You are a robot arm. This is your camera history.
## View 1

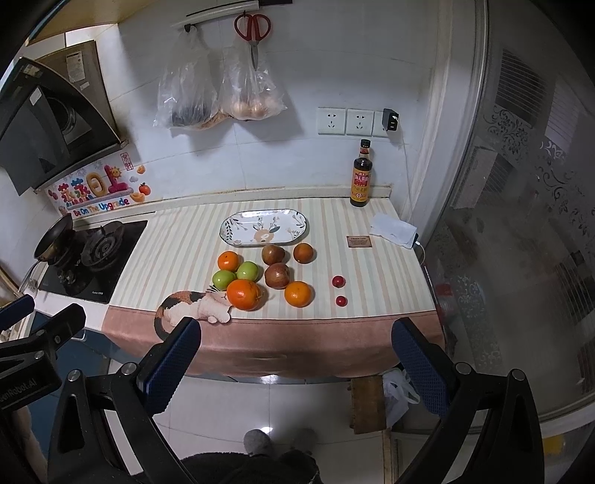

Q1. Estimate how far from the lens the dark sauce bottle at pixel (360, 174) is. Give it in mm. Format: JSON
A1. {"answer_mm": 692}

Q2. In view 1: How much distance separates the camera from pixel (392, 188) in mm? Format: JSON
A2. {"answer_mm": 803}

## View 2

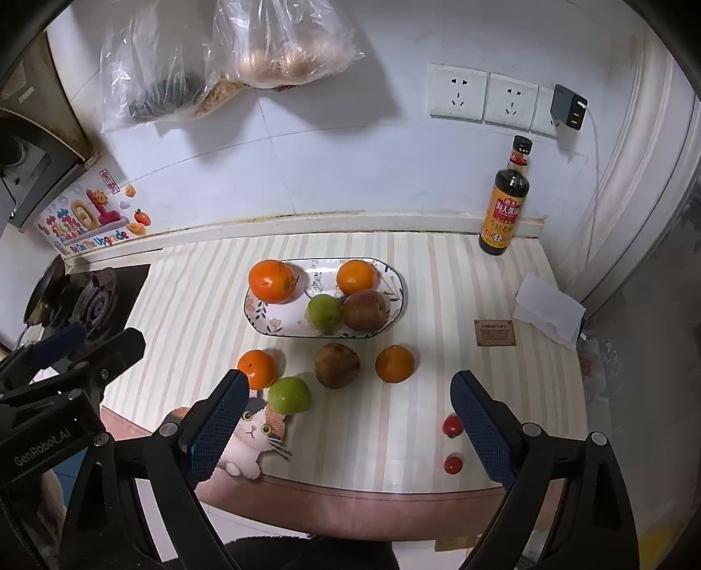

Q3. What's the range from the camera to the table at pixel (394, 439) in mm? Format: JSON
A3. {"answer_mm": 337}

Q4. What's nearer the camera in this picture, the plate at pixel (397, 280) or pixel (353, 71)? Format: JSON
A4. {"answer": "pixel (353, 71)"}

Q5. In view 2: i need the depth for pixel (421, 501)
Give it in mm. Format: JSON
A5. {"answer_mm": 281}

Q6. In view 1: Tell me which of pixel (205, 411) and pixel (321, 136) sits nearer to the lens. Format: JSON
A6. {"answer": "pixel (321, 136)"}

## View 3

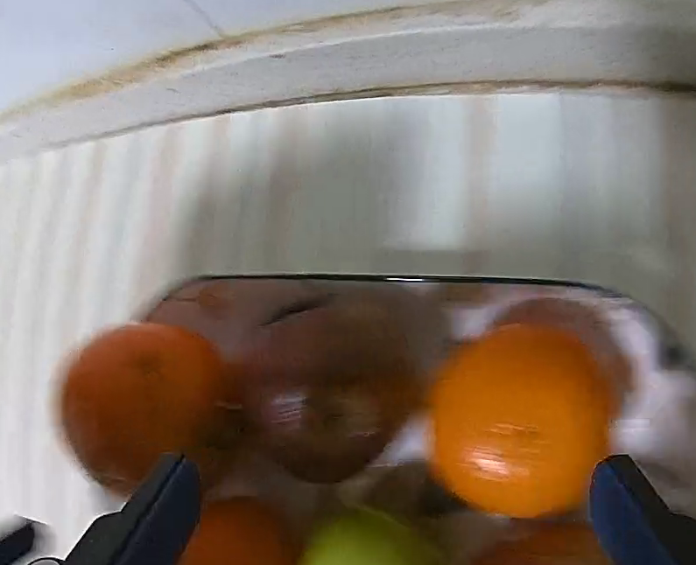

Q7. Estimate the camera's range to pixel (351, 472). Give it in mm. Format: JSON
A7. {"answer_mm": 164}

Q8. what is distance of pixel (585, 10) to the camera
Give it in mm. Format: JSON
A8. {"answer_mm": 173}

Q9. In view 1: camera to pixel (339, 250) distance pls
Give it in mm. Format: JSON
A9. {"answer_mm": 663}

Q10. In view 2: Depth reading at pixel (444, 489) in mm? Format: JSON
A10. {"answer_mm": 286}

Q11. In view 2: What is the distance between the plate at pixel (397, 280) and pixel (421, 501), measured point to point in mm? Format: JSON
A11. {"answer_mm": 345}

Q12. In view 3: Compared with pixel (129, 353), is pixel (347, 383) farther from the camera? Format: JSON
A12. {"answer": false}

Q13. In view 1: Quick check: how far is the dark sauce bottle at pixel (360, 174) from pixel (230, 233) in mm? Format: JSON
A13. {"answer_mm": 459}

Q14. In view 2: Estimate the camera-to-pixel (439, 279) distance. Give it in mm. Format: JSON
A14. {"answer_mm": 468}

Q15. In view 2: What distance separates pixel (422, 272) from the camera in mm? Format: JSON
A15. {"answer_mm": 480}

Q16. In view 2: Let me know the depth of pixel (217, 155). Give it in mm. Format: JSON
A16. {"answer_mm": 410}

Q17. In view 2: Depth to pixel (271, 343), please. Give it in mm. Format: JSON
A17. {"answer_mm": 438}

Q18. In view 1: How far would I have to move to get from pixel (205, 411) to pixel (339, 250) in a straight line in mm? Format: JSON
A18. {"answer_mm": 1120}

